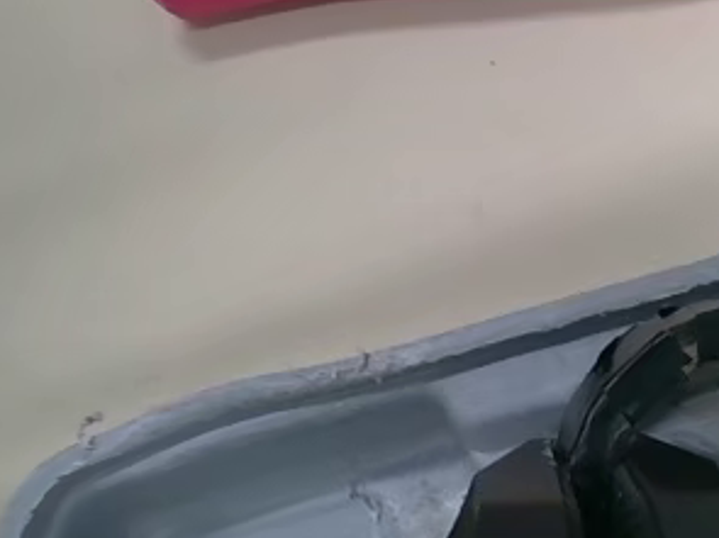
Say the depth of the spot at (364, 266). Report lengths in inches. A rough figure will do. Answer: 6 in.
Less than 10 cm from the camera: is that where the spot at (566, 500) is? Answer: Yes.
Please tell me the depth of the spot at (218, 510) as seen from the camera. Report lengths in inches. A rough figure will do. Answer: 5 in.
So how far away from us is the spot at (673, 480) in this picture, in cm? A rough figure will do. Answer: 8 cm.
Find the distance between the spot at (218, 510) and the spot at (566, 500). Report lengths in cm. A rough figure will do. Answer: 7 cm.
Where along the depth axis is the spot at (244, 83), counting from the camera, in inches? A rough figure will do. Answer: 7 in.
